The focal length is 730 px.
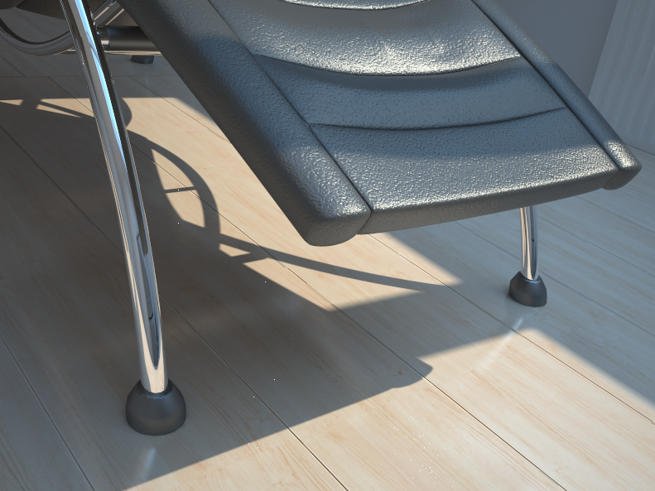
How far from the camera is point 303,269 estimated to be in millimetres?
1366

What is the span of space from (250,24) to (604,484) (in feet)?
2.45

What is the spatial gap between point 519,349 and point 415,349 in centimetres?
19

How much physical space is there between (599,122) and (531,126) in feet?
0.44

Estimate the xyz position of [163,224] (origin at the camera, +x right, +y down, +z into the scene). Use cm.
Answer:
(-32, -4, 145)

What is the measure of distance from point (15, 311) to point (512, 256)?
0.97 metres

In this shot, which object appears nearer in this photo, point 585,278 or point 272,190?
point 272,190

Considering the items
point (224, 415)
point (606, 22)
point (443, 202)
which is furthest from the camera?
point (606, 22)

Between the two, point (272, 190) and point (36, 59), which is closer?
point (272, 190)

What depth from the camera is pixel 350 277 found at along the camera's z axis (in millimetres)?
1363

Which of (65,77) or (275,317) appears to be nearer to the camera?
(275,317)

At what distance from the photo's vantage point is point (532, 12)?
9.72 ft

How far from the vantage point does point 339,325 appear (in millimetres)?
1206

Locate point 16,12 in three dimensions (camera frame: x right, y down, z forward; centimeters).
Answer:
(-122, -92, 297)

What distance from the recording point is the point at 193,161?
70.2 inches

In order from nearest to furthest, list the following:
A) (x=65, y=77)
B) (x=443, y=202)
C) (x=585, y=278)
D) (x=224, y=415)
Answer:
(x=443, y=202)
(x=224, y=415)
(x=585, y=278)
(x=65, y=77)

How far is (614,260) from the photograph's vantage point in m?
1.62

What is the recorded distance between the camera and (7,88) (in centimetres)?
207

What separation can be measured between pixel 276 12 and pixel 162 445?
572 mm

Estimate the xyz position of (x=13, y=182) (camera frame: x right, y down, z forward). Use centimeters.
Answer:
(-63, -13, 152)

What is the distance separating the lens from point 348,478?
0.89 meters

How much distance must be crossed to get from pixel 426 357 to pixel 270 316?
0.26 metres

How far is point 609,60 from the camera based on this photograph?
2.59 meters
